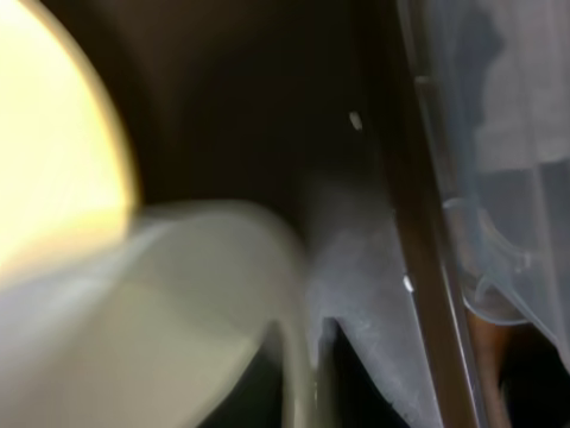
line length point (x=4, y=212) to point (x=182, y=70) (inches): 4
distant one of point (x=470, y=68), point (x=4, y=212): point (x=4, y=212)
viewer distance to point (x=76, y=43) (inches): 6
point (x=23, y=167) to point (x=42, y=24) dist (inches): 2
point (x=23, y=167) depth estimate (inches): 6
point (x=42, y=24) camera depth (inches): 6
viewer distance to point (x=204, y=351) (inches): 6
